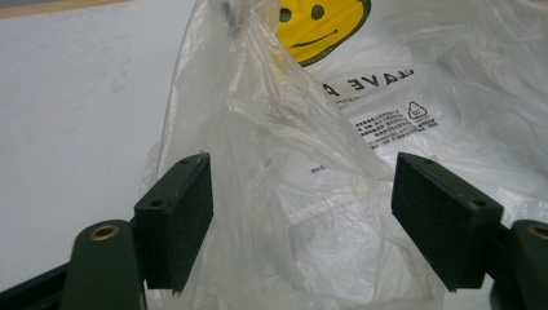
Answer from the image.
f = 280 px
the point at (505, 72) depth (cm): 19.9
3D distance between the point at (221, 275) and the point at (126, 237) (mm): 87
